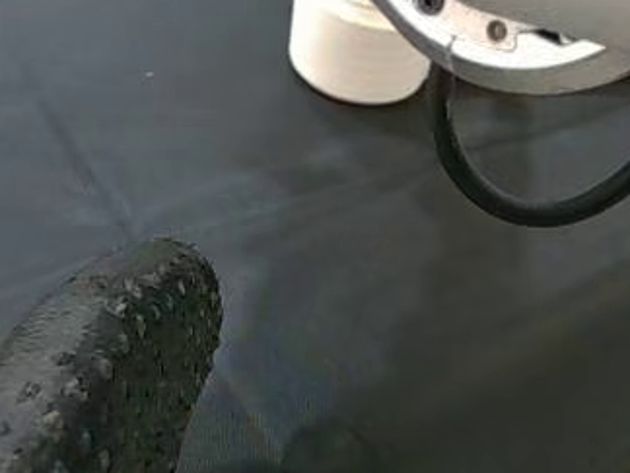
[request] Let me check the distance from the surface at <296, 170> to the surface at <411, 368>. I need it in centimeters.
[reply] 7.3
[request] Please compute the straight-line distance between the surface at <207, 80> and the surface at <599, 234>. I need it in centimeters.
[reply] 13.6
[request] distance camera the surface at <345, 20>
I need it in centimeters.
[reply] 24.8
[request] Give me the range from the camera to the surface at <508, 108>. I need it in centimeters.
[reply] 28.3
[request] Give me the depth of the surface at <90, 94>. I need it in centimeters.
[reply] 24.8
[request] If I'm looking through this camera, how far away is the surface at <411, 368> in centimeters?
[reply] 20.1
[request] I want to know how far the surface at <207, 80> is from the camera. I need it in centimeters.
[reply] 26.2
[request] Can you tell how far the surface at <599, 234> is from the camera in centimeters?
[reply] 24.3
